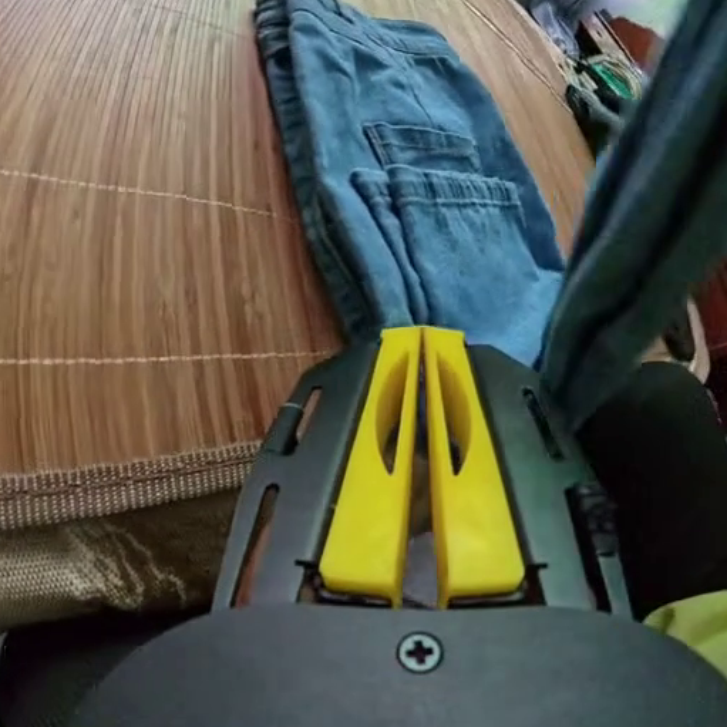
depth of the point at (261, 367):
13.9 cm
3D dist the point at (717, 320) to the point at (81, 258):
161.4 cm
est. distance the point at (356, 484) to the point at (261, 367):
7.3 cm
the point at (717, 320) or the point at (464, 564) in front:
the point at (464, 564)
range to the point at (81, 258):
10.7 cm
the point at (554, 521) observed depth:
6.6 cm
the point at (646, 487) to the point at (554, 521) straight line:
32.0 cm
